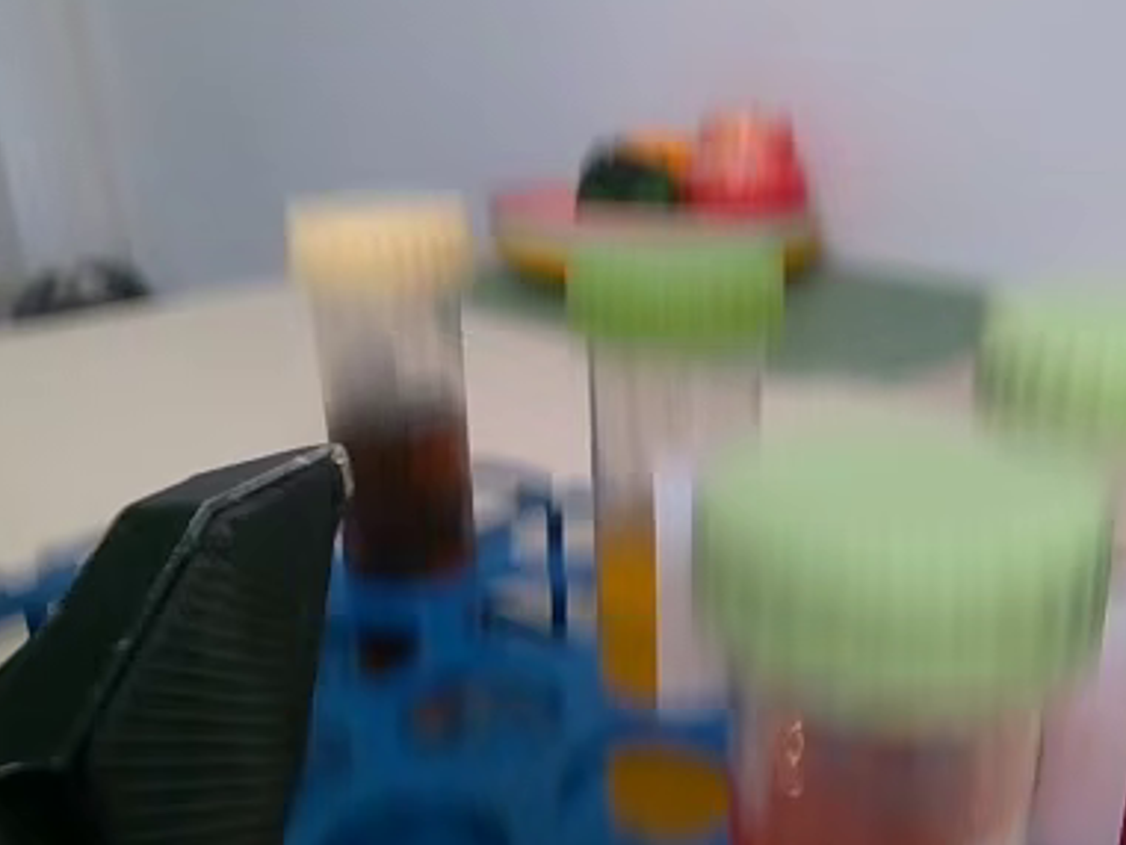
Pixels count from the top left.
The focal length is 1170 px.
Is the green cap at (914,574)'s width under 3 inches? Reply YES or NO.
YES
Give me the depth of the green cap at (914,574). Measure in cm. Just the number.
8.3
